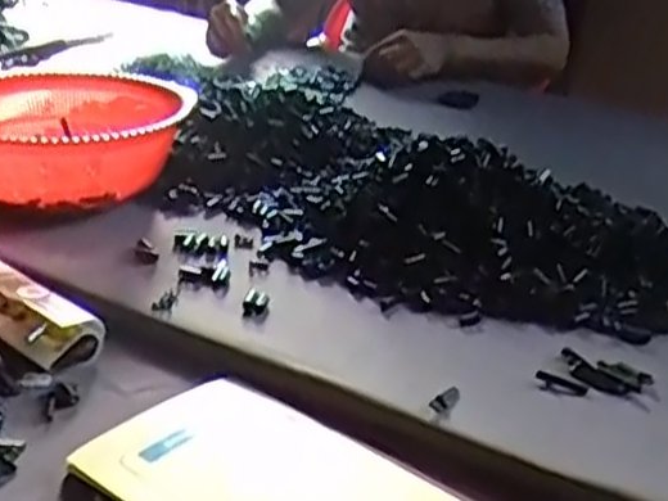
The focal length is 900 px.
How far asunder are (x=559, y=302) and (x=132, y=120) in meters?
0.52

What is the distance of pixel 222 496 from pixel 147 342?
178 millimetres

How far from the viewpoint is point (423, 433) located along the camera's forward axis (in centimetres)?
56.2

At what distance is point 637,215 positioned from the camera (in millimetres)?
807

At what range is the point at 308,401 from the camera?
0.59 meters

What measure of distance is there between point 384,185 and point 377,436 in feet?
1.00

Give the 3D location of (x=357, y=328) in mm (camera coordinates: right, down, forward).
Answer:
(18, 58, 670)

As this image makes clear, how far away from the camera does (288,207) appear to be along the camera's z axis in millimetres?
848

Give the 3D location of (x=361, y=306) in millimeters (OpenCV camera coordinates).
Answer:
(22, 44, 710)

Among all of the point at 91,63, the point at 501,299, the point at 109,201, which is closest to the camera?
the point at 501,299

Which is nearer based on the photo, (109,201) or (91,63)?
(109,201)

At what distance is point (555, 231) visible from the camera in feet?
2.61

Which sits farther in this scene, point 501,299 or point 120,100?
point 120,100

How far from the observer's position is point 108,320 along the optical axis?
2.124 feet

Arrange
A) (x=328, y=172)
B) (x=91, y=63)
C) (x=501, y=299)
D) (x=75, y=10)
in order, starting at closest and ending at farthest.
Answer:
(x=501, y=299) < (x=328, y=172) < (x=91, y=63) < (x=75, y=10)

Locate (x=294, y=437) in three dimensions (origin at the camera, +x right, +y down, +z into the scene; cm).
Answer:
(-2.4, 11.6, 56.0)

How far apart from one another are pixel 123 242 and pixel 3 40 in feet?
2.38

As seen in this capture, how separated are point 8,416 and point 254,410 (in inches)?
6.11

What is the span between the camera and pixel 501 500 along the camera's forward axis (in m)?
0.53

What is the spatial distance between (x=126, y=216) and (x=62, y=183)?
7.7 cm

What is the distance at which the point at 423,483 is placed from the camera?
52.7 centimetres

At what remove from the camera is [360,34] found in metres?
1.74

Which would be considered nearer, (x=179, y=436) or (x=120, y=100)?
(x=179, y=436)
